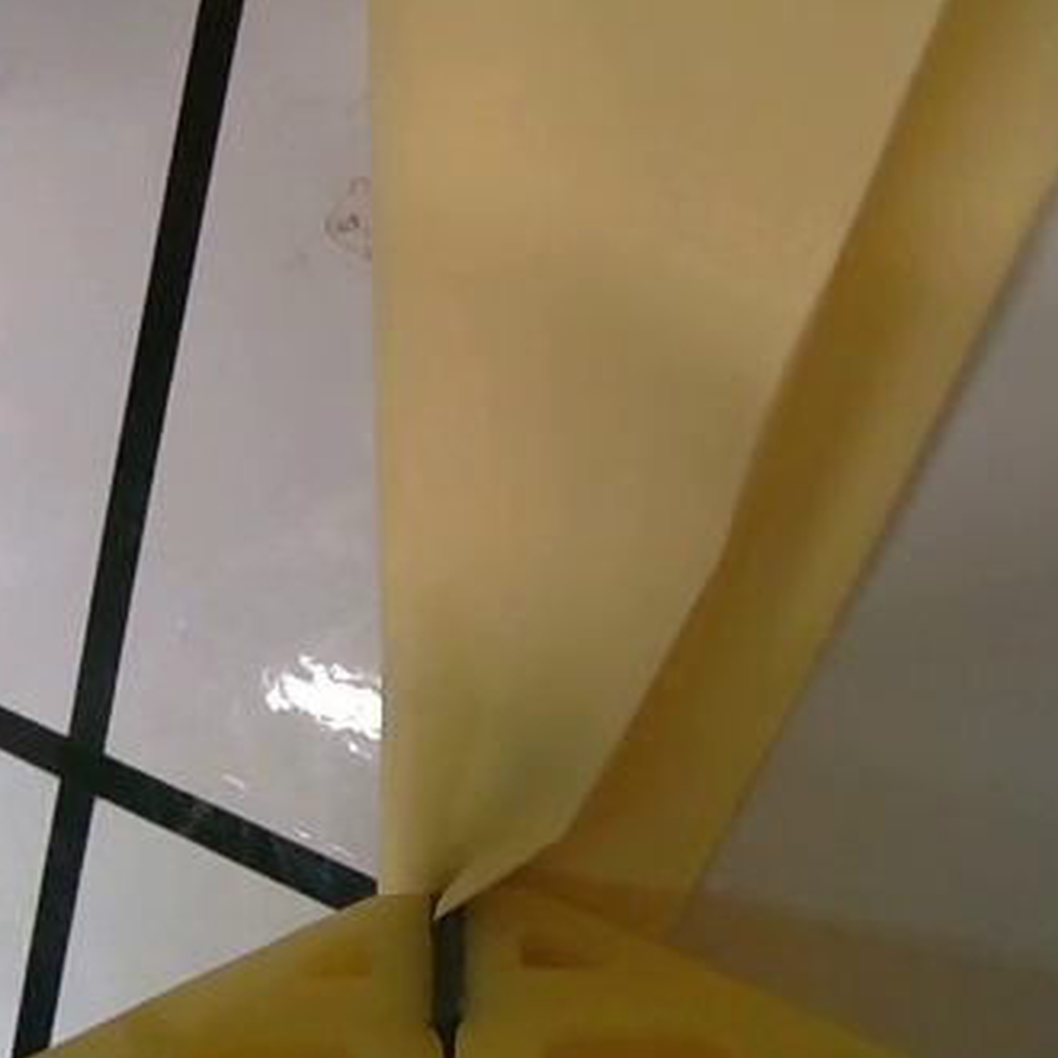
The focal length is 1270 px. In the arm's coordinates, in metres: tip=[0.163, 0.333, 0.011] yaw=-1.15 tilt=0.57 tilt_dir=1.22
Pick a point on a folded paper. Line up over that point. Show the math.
Folded paper: at (684, 193)
Going straight down, the gripper lands at: (469, 946)
Gap right in the image ~ 0.017 m
Gap up in the image ~ 0.054 m
Image right, in the arm's axes = (cos(yaw), sin(yaw)) = (cos(-1.15), sin(-1.15)) = (0.408, -0.913)
Image up, in the arm's axes = (-sin(yaw), cos(yaw)) = (0.913, 0.408)
Move = gap right * image right + gap up * image up = 0.017 * (0.408, -0.913) + 0.054 * (0.913, 0.408) = (0.056, 0.007) m
Target = tip + move = (0.163, 0.333) + (0.056, 0.007) = (0.219, 0.340) m
Length of the move = sqrt(0.056**2 + 0.007**2) = 0.056 m
Lined up already (within 0.02 m)? 0.056 >= 0.02, so no
